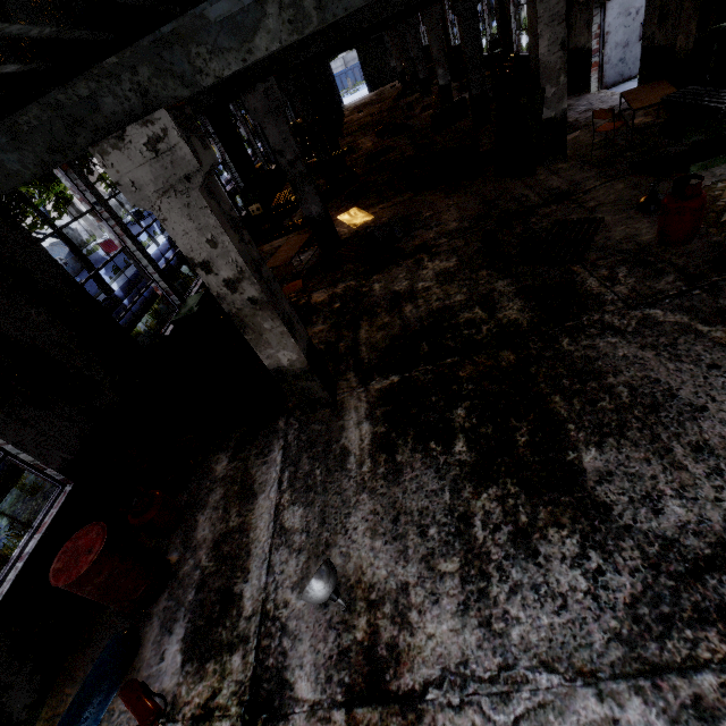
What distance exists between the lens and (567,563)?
3084mm

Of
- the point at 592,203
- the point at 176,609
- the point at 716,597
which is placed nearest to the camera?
the point at 716,597

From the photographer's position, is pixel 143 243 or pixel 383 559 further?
pixel 143 243

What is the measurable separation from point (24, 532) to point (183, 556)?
11.6 feet

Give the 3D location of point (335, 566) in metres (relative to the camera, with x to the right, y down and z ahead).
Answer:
(-0.29, 2.12, 3.78)

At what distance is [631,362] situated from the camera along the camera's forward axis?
423cm

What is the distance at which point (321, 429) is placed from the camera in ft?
17.3

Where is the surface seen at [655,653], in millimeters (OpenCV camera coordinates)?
(2038, 2031, 2533)

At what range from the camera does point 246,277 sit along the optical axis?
4.08 metres

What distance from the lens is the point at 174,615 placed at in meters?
4.03

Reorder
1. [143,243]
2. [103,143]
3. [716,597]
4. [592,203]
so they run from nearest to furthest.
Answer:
[716,597] → [103,143] → [592,203] → [143,243]

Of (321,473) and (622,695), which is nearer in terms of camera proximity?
(622,695)

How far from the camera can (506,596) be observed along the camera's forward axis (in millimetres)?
3074

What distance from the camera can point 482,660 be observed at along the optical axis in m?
2.83

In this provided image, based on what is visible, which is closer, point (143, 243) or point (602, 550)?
point (602, 550)

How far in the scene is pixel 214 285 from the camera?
13.5ft

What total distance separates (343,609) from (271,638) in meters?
0.80

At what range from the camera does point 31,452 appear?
4.40 metres

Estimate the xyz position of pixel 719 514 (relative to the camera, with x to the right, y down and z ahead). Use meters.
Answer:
(2.90, 1.23, 2.95)

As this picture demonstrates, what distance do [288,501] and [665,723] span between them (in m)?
3.68

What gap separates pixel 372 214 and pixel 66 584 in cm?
1046

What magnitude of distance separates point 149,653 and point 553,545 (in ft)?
13.9

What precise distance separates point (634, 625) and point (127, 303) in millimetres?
11127
